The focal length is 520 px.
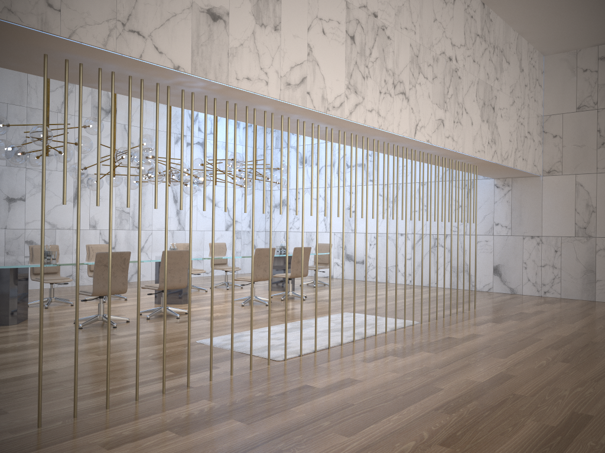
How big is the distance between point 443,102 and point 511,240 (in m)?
5.10

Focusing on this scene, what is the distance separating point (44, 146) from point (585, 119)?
10.2m

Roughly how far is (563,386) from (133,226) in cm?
1034

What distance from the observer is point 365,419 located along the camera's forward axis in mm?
3650

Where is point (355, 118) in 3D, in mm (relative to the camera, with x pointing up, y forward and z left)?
(1169, 5681, -573)

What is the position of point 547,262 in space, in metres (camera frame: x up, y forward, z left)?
(-0.74, 10.78, -5.04)

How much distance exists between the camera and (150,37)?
147 inches

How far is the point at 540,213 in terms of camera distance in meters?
10.9

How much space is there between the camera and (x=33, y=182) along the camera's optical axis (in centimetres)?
1082

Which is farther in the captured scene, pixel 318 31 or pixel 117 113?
pixel 117 113

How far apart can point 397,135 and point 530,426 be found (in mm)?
3860

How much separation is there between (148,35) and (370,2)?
310cm

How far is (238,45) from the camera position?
4375 millimetres

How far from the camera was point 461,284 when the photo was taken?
39.2 ft

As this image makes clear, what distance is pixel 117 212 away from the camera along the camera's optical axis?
12268 mm

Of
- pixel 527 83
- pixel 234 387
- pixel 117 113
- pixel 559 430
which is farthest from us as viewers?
pixel 117 113

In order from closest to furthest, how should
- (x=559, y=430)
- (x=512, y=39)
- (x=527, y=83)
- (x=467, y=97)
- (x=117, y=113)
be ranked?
(x=559, y=430) → (x=467, y=97) → (x=512, y=39) → (x=527, y=83) → (x=117, y=113)

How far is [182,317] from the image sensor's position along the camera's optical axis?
774 cm

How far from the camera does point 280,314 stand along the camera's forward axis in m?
8.14

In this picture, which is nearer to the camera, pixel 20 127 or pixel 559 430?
pixel 559 430

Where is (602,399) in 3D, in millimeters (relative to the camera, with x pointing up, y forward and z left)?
(-1379, 4180, -2397)

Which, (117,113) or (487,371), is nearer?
(487,371)

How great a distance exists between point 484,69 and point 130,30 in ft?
21.2
